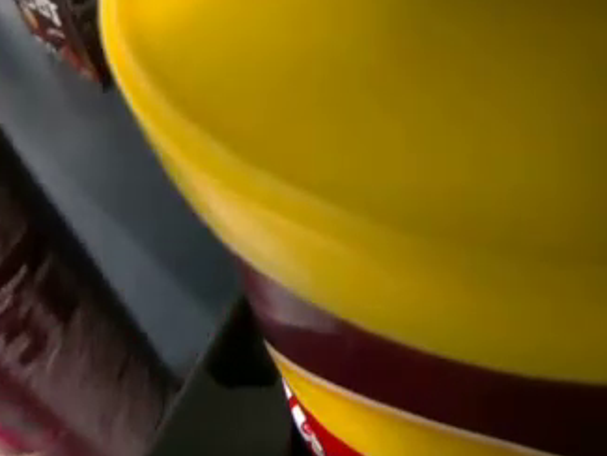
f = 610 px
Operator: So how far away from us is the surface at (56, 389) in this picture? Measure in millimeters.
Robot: 191 millimeters
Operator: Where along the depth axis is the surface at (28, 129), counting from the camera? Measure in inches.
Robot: 20.1 inches
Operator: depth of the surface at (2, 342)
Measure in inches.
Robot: 6.6 inches
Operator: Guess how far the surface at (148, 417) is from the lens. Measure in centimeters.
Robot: 23.2 centimeters
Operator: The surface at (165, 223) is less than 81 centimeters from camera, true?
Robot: Yes
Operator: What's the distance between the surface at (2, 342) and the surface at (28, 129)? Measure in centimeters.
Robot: 38.3 centimeters
